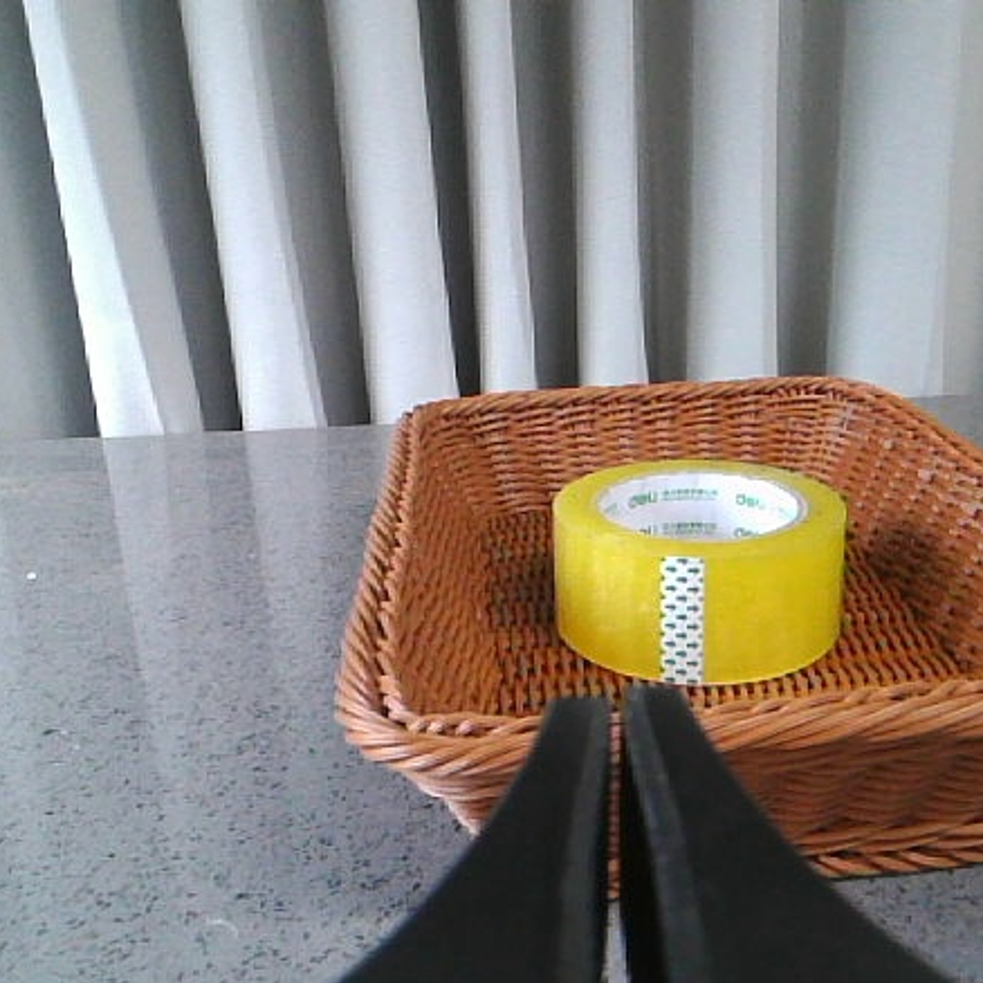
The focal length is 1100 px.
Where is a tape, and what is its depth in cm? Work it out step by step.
Pixel: (694, 566)
Edge pixels: (555, 572), (842, 572)
Span in pixels = 842 - 555 = 287 px
Physical span ~ 10.4 cm
Depth = focal length * physical span / span in pixels = 1100 * 10.4 / 287 = 39.9 cm
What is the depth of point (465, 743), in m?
0.241
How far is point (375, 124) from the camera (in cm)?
69.1
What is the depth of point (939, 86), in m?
0.712
